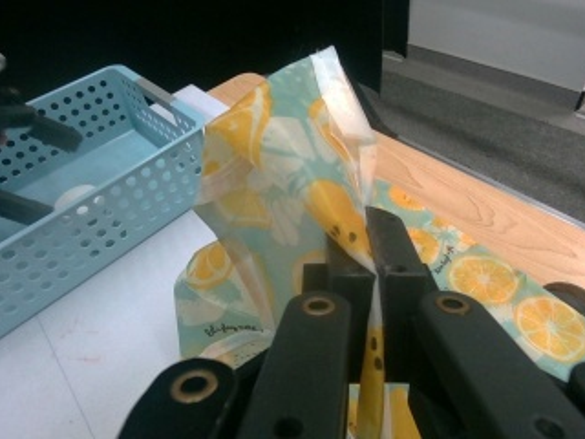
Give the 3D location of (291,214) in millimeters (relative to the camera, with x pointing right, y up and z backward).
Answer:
(0, 1, -105)

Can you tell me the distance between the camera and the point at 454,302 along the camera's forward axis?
7.0 centimetres

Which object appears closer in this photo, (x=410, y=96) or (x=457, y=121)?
(x=457, y=121)

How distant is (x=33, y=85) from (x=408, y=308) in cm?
101.4

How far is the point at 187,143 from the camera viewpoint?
0.37m

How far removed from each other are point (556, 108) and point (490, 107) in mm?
228

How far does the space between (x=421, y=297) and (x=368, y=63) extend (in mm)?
1366

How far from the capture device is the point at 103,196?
0.34m

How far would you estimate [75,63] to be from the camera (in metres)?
0.92

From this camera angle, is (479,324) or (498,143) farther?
(498,143)

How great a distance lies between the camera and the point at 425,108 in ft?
4.94

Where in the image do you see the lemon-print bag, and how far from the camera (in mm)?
[276,172], 105 mm

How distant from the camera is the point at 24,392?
0.32 m

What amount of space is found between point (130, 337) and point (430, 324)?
0.32 m

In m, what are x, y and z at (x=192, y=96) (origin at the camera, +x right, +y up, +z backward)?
(-0.138, 0.173, -0.570)

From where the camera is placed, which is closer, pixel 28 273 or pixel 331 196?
pixel 331 196

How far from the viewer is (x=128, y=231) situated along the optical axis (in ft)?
1.25

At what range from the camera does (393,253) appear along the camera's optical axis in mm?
84
